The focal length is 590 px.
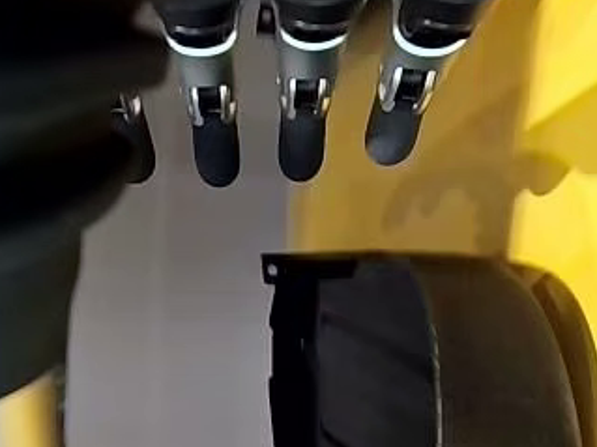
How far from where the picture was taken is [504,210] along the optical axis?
0.229m

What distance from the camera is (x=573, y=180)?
190 millimetres

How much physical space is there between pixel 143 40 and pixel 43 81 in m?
0.013

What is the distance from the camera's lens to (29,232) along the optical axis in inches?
2.16

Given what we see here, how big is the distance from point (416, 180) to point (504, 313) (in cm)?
14.3

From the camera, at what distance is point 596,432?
0.176 meters

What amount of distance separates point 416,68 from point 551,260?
3.77 inches

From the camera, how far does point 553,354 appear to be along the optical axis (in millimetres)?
175

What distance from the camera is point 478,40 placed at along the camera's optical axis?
0.810ft

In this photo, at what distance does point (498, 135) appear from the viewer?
0.233 m

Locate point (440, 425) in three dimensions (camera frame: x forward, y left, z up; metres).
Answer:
(0.155, -0.038, -0.054)

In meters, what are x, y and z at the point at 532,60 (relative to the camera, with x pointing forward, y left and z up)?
(0.212, -0.079, 0.054)

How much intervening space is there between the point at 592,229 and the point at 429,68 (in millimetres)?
81

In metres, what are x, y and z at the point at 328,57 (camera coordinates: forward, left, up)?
(0.152, -0.007, 0.041)

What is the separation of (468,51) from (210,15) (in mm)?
148

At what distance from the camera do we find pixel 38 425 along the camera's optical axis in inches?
2.77

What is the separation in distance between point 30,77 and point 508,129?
20.4 centimetres

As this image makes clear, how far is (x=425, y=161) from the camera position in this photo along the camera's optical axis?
0.298 metres
